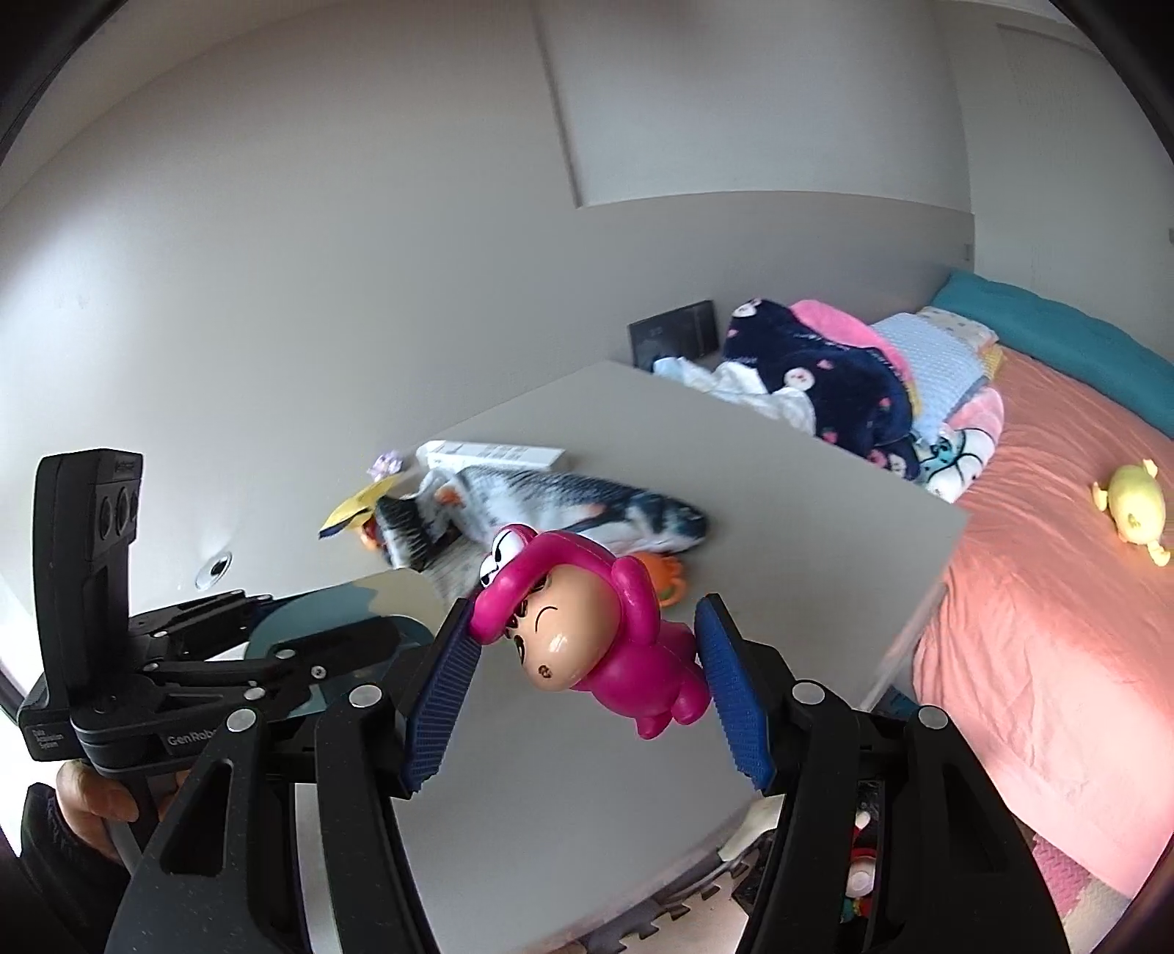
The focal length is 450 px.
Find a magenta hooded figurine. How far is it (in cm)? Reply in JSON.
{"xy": [587, 638], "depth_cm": 10.0}
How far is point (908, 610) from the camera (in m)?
0.213
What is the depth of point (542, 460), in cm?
36.4
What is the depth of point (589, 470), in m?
0.388
